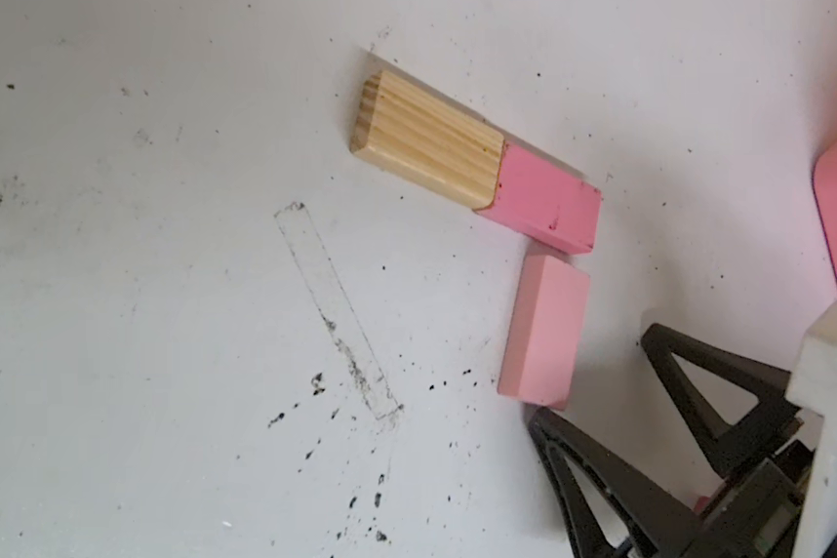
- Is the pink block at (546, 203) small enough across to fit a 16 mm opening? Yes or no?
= no
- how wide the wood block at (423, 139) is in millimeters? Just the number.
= 33
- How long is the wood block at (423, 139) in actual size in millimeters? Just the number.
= 62
